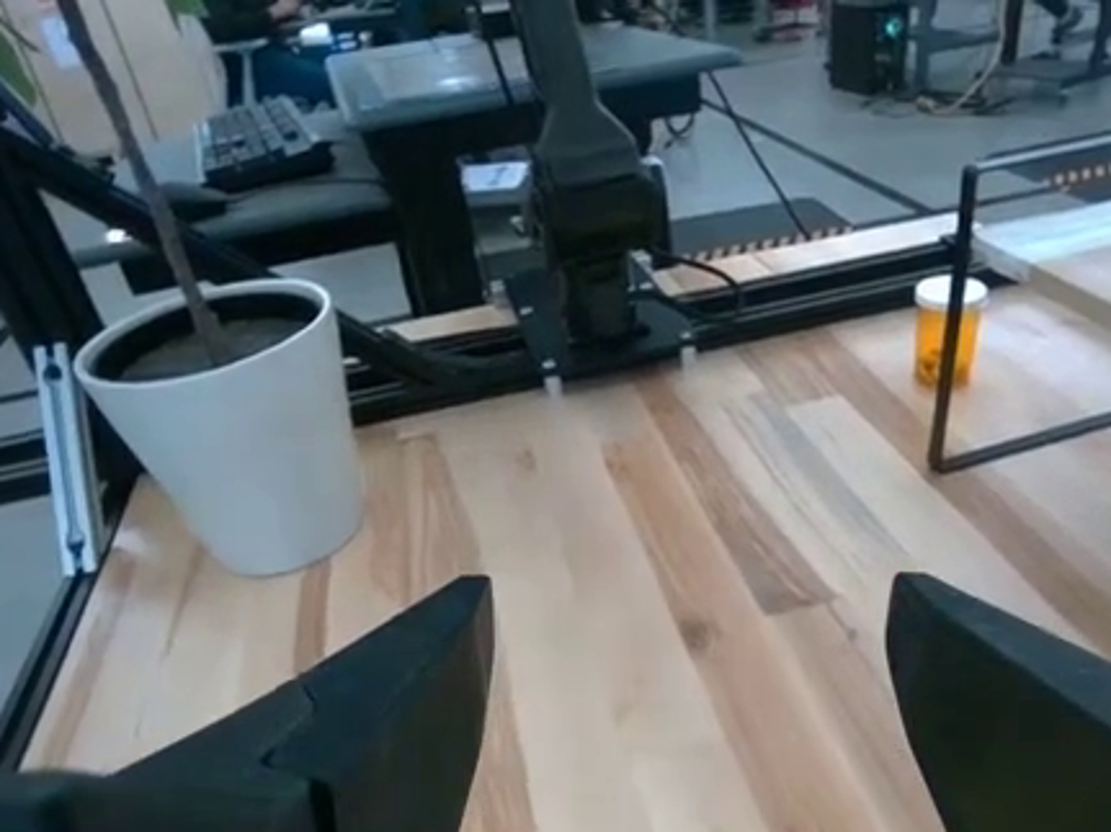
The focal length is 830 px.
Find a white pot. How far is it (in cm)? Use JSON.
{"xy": [235, 434], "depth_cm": 43.4}
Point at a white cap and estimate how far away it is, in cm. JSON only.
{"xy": [924, 300], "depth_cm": 55.6}
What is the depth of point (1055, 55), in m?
4.069
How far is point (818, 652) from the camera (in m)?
0.398
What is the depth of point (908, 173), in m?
3.210
